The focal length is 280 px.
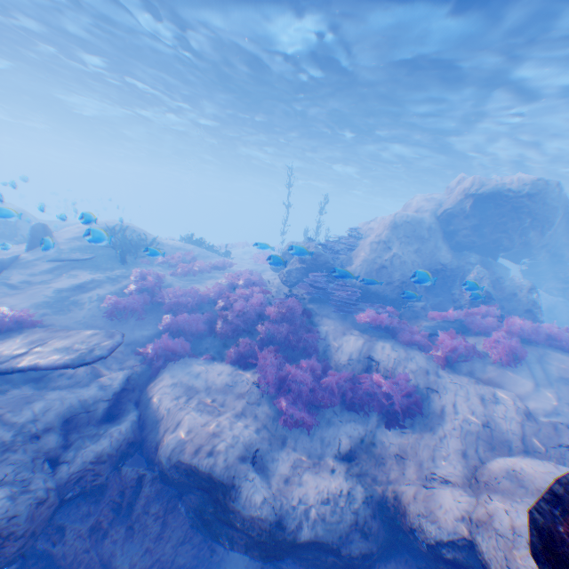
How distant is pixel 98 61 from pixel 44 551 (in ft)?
77.9

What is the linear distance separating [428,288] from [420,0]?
1094 centimetres

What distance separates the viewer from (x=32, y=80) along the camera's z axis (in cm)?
2259

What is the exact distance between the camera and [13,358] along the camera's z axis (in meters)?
6.38

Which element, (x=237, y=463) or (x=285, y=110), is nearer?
(x=237, y=463)

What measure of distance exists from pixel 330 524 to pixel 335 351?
4.72m

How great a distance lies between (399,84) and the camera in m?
14.6

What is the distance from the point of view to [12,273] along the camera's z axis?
1078cm

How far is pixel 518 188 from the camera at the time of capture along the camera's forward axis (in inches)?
492

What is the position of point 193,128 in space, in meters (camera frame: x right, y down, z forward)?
(-8.82, -15.10, 27.53)

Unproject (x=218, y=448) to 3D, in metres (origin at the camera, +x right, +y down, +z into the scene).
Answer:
(-1.41, 3.49, 6.06)

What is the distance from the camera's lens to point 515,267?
25422 mm

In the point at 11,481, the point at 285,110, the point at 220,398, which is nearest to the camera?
the point at 11,481

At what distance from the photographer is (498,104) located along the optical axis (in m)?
14.9

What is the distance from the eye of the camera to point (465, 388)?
309 inches

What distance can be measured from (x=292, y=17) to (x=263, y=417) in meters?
14.8

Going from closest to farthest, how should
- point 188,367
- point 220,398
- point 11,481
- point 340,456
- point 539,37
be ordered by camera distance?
1. point 11,481
2. point 340,456
3. point 220,398
4. point 188,367
5. point 539,37

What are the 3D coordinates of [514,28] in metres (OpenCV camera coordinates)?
(8.19, -9.14, 10.14)

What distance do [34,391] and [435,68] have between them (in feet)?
62.1

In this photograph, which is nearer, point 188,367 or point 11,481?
point 11,481

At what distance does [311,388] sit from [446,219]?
11.8 meters

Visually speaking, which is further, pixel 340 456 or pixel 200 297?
pixel 200 297

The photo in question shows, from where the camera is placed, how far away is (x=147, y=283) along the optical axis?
1135cm
